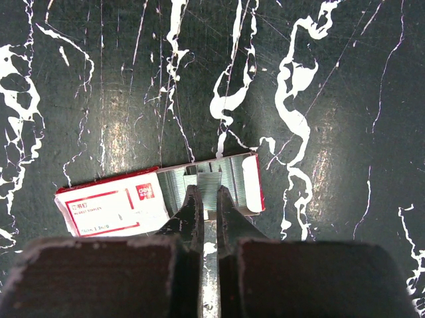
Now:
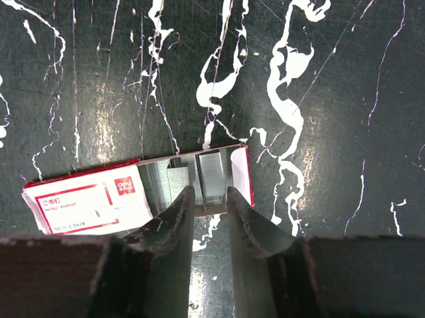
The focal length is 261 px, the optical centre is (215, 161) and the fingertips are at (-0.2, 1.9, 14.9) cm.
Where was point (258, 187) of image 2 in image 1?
[269, 192]
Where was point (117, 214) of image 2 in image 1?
[138, 218]
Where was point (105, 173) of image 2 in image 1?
[127, 180]
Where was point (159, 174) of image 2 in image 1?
[176, 181]
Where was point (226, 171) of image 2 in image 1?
[238, 177]
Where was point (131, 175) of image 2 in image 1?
[150, 181]
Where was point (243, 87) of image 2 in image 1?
[253, 100]
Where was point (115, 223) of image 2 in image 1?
[136, 226]
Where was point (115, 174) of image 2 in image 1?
[137, 181]
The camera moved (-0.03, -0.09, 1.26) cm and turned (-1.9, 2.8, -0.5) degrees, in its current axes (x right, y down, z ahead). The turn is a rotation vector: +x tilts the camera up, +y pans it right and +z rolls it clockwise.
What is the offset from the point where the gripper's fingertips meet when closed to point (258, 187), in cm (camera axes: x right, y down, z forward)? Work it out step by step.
Same point in image 1: (269, 192)
Lens distortion: small
Without the rotation = (269, 192) rotated by (1.9, -2.8, 0.5) degrees = (255, 183)
Shift in y = 183 - 187 = -4 px, too small to triangulate
Depth by eye ≈ 16.5 cm
Right of the camera = (x - centre x) × depth / focal length = (258 - 215) × 16.5 / 261 = 2.7 cm
Down from the camera = (y - centre y) × depth / focal length = (187 - 161) × 16.5 / 261 = 1.6 cm
From the fingertips = (right, down, depth) - fingertips = (2.7, 1.6, 16.5) - (-0.2, 1.9, 14.9) = (2.9, -0.3, 1.6) cm
Is that point where the fingertips would close? maybe
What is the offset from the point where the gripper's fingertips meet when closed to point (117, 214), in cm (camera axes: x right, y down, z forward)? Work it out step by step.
Same point in image 1: (138, 218)
Lens distortion: small
Without the rotation = (138, 218) rotated by (1.9, -2.8, 0.5) degrees = (124, 209)
Shift in x = 124 - 117 = 7 px, too small to triangulate
Depth by eye ≈ 15.2 cm
Right of the camera = (x - centre x) × depth / focal length = (117 - 215) × 15.2 / 261 = -5.7 cm
Down from the camera = (y - centre y) × depth / focal length = (214 - 161) × 15.2 / 261 = 3.1 cm
From the fingertips = (right, down, depth) - fingertips = (-5.7, 3.1, 15.2) - (-0.2, 1.9, 14.9) = (-5.5, 1.2, 0.3) cm
Is that point where the fingertips would close? no
